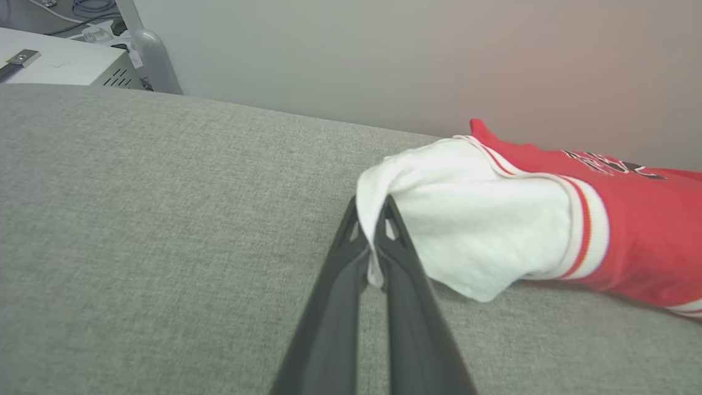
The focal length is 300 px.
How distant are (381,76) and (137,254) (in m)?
0.337

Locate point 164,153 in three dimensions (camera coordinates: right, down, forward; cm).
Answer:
(-10.7, -2.6, 17.4)

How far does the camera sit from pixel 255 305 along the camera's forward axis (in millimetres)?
130

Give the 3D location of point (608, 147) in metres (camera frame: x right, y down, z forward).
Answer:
(0.363, -0.070, 0.401)

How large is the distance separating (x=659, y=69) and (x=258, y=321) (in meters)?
0.461

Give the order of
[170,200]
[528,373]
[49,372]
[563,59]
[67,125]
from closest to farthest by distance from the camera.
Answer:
1. [49,372]
2. [528,373]
3. [170,200]
4. [67,125]
5. [563,59]

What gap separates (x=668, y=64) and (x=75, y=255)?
20.64 inches

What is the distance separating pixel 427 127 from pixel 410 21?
155 mm

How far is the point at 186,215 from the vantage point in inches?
5.91

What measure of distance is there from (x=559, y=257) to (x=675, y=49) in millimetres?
340

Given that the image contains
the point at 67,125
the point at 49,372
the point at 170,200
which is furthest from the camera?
the point at 67,125

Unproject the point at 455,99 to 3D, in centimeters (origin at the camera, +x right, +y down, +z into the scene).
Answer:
(13.9, -13.1, 39.0)

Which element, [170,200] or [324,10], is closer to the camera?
[170,200]

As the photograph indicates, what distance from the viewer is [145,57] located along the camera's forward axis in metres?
0.436

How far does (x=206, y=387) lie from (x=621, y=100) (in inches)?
19.09

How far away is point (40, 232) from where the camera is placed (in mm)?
135

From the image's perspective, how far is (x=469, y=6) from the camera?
0.967 ft

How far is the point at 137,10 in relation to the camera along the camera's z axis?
0.379 m

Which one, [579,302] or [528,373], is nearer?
[528,373]

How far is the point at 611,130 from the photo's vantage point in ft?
1.242

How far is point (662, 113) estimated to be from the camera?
343mm

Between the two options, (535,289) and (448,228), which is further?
(535,289)

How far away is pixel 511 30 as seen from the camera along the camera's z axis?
0.305m
